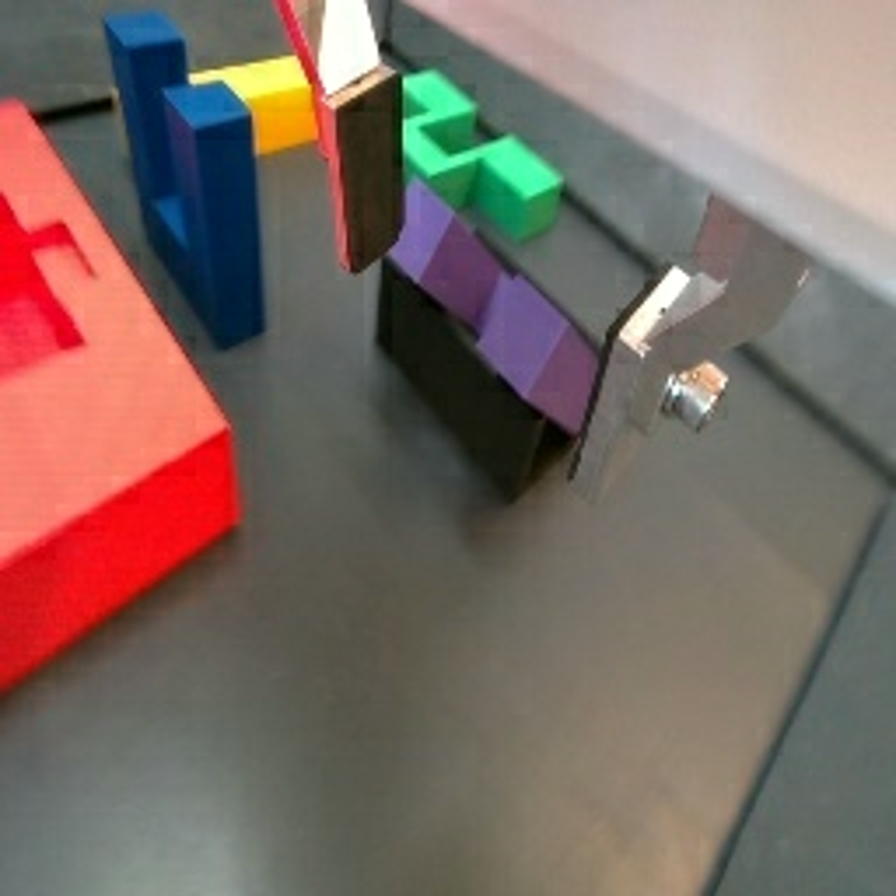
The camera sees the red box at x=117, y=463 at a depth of 20 centimetres.
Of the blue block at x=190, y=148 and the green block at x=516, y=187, the blue block is taller.
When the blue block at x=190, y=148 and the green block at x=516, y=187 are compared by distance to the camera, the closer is the blue block.
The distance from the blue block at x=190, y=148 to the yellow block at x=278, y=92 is 19 centimetres.
